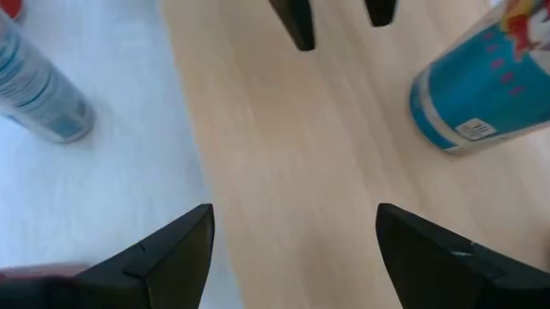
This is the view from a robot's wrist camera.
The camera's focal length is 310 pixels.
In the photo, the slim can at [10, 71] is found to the left of the gripper.
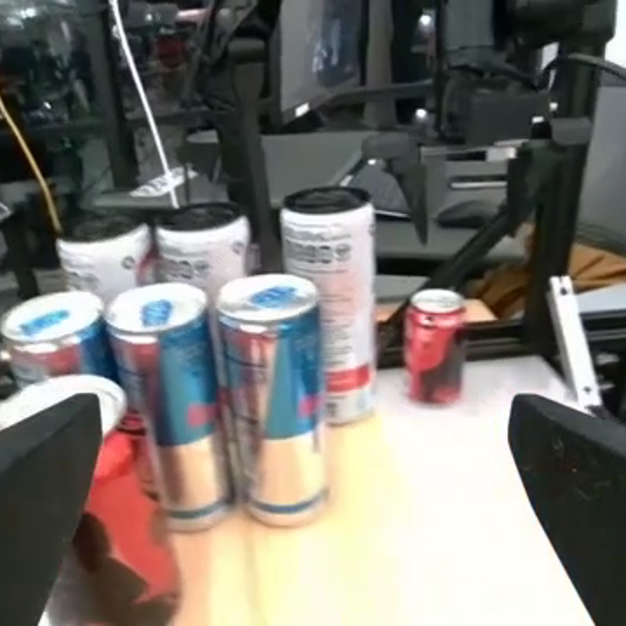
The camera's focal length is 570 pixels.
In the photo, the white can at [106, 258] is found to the left of the gripper.
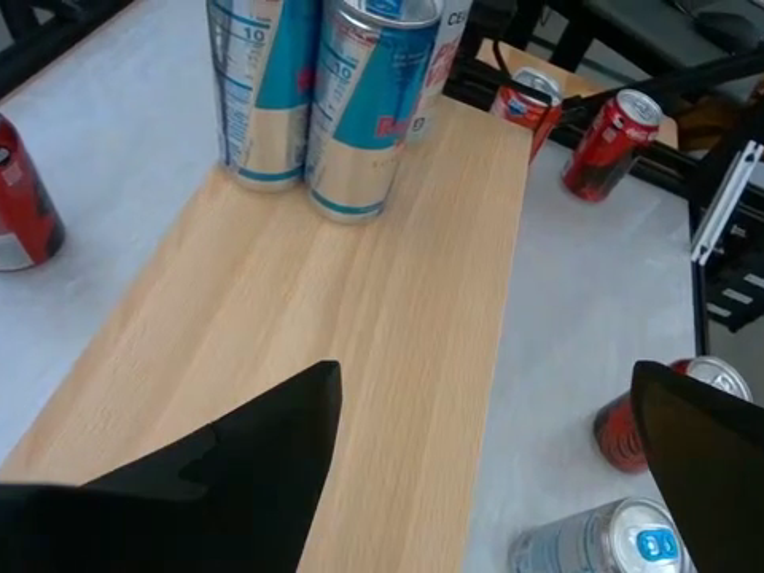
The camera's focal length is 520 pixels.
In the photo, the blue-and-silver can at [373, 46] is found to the left of the gripper.
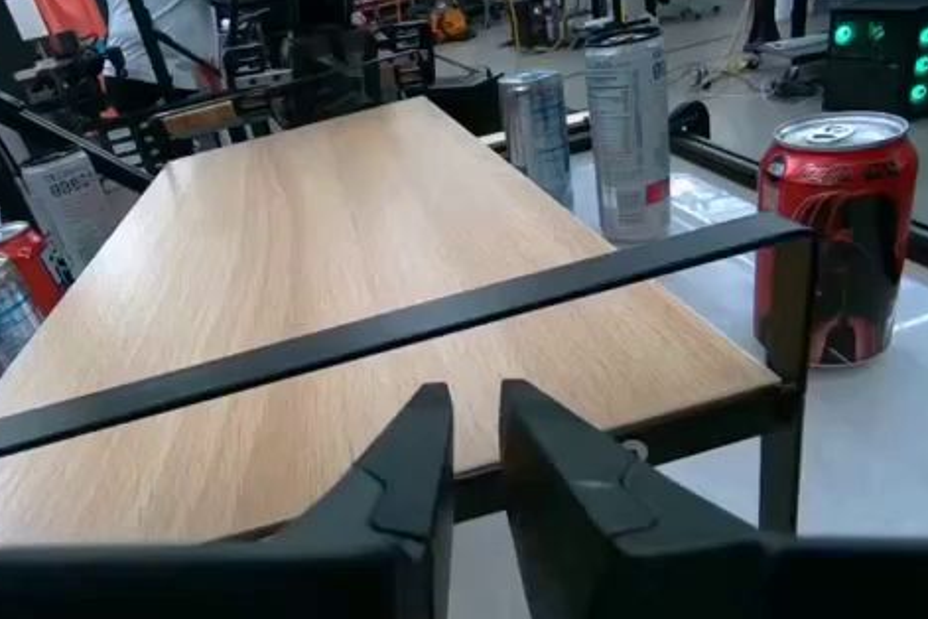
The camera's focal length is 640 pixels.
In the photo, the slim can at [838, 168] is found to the right of the gripper.
